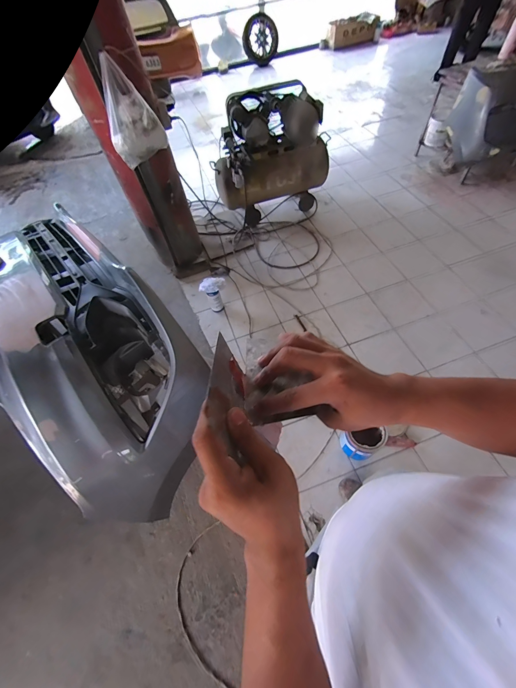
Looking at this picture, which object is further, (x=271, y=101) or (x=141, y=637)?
(x=271, y=101)

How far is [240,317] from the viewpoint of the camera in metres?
1.95

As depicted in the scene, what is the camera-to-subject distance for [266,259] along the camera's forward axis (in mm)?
2312

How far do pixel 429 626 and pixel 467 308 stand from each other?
2.19 m

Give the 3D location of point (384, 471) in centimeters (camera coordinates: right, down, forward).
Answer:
(60.6, 61.0, 136.6)

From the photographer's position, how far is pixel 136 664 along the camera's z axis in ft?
3.58

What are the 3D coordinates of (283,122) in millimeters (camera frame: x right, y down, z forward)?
(199, -1721, 2210)

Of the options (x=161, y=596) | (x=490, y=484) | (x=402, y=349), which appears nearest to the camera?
(x=490, y=484)

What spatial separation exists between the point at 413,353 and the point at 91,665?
81.95 inches

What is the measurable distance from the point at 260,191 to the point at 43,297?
79.64 inches

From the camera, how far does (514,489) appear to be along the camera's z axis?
241mm

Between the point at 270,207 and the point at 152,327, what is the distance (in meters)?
2.25

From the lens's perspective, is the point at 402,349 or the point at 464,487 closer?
the point at 464,487

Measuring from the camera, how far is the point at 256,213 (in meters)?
2.50

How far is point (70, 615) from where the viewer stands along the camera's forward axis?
3.728 feet

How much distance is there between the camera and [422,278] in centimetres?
206.0

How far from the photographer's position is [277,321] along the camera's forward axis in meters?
1.91

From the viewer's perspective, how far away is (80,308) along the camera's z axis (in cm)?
82.0

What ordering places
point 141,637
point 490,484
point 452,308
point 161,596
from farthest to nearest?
point 452,308, point 161,596, point 141,637, point 490,484

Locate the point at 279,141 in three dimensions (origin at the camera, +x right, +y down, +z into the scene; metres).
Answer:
(0.167, -1.598, 2.243)

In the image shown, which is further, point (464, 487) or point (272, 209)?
point (272, 209)

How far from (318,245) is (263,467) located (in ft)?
7.69

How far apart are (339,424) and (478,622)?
0.512 ft
